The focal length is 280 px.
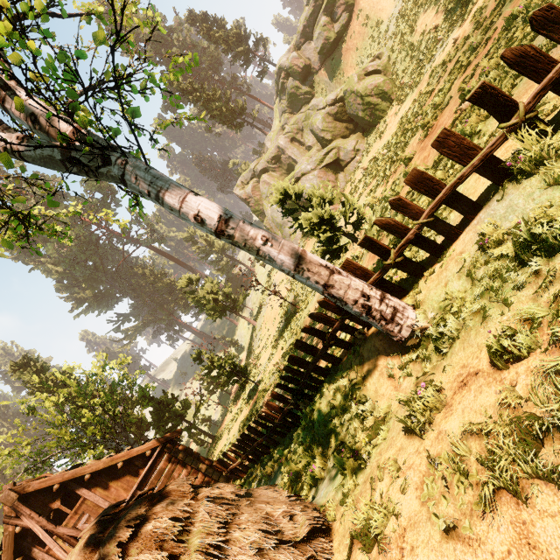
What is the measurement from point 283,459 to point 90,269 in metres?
67.4

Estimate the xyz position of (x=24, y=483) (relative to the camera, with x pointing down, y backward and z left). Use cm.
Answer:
(843, -1160, 1057)

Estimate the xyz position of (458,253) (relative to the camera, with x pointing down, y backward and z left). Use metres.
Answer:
(-0.42, -4.45, -2.83)

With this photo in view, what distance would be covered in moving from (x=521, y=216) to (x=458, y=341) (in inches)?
69.2

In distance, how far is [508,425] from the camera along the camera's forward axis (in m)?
2.29

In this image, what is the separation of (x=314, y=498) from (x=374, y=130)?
22.7 metres

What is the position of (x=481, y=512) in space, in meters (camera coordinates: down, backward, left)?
(1.84, -2.21, -1.60)

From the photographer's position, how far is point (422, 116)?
478 inches

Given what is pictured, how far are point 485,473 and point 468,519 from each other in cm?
38

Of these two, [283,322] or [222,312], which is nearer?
[283,322]

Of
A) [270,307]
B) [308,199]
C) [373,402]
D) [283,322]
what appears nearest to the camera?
[373,402]

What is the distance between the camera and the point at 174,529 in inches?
130

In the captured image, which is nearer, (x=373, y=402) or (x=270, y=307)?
(x=373, y=402)

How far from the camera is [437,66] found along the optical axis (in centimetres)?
1376

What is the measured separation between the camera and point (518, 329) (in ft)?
8.72

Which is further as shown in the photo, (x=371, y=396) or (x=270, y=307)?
(x=270, y=307)

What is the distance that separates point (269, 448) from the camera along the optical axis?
1017cm

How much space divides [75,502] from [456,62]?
29.7m

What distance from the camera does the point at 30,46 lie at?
141 inches

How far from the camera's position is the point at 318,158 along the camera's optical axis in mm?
22688

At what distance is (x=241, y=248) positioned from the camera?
4797 mm

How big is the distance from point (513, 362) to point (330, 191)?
533 centimetres

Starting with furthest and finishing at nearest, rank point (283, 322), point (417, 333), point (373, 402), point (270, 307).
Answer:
point (270, 307), point (283, 322), point (373, 402), point (417, 333)
